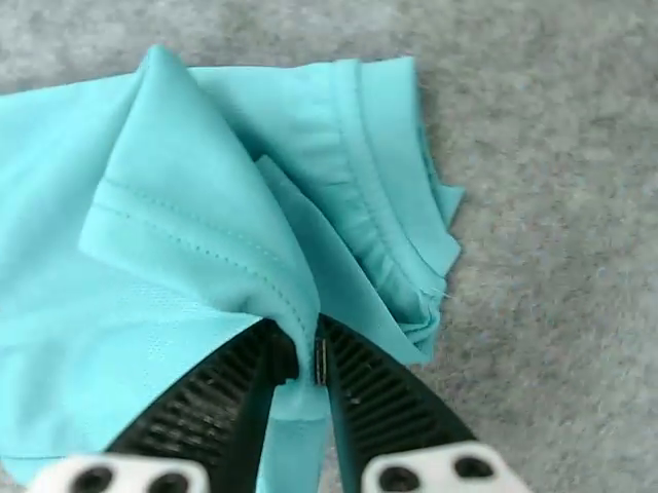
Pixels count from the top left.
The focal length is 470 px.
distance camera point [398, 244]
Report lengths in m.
0.166 m

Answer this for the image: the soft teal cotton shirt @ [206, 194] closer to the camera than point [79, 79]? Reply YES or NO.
YES

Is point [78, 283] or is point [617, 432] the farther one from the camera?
Point [617, 432]

